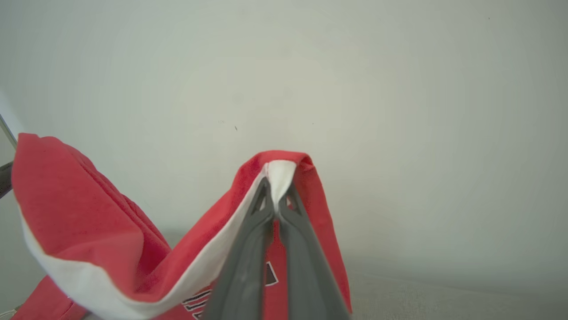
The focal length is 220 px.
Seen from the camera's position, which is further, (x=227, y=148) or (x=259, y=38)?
(x=227, y=148)

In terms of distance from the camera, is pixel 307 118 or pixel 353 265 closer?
pixel 307 118

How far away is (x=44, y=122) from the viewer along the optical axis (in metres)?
0.570

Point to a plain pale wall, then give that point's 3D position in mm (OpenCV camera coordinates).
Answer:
(399,89), at (165, -100, 311)

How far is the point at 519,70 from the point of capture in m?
0.253

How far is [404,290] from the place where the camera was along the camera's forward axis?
34.9 cm

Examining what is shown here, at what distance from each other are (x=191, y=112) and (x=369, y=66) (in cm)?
36.2

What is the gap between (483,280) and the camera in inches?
14.54

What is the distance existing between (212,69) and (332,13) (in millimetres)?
233

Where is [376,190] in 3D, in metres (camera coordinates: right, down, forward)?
(0.161, 0.056, 0.381)

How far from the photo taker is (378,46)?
0.302 meters

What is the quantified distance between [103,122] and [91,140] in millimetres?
77

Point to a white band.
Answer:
(208, 262)

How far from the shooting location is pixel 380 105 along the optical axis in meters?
0.328

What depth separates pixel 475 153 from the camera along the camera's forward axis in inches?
11.95

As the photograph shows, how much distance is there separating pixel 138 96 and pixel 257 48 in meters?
0.328

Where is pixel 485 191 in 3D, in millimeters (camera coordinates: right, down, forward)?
(300, 48, 316)

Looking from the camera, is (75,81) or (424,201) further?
(75,81)

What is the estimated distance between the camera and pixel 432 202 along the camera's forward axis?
1.154ft
